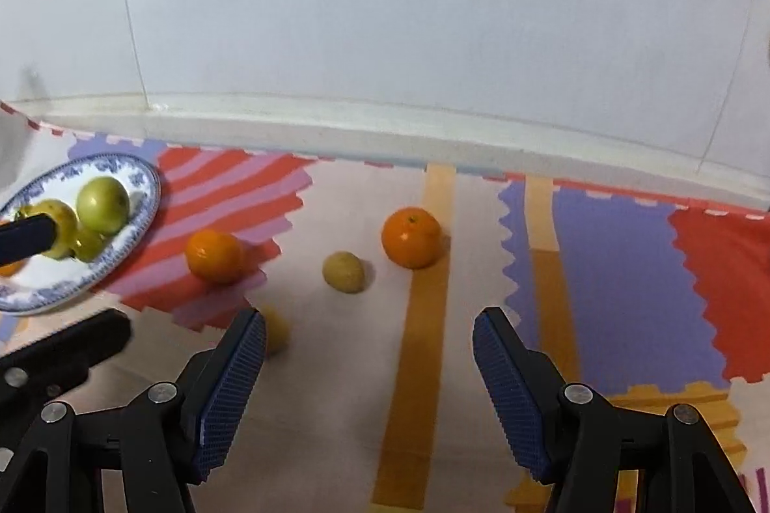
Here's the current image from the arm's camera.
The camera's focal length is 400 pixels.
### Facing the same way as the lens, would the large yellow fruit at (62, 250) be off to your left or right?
left

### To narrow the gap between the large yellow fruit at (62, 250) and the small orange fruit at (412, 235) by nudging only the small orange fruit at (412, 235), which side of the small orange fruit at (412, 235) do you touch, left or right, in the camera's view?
right

